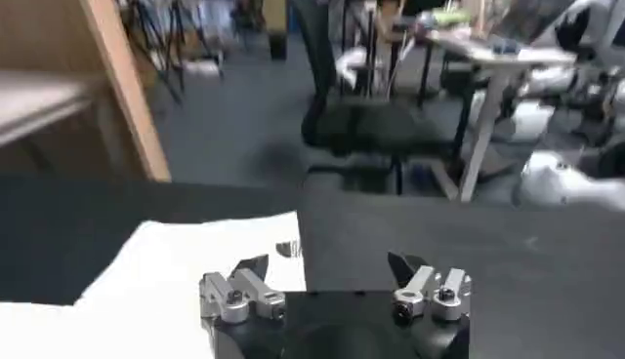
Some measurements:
Prompt: checking depth order, the spot at <323, 100> or the T-shirt at <187, 268> nearer the camera?
Response: In the depth comparison of the spot at <323, 100> and the T-shirt at <187, 268>, the closer one is the T-shirt at <187, 268>.

Prompt: camera to the spot at <48, 82> distance pls
Response: Looking through the camera, the spot at <48, 82> is about 90.3 cm away.

Prompt: So how far away from us is the spot at <507, 172> in this picture?
Response: The spot at <507, 172> lies at roughly 184.1 cm from the camera.

Prompt: Is the spot at <221, 197> less than 17 cm from the camera? True or false?
Response: False.

Prompt: Not the pixel distance, the real one: how far is the T-shirt at <187, 268> from the spot at <48, 82>?
Response: The T-shirt at <187, 268> and the spot at <48, 82> are 95.5 cm apart.

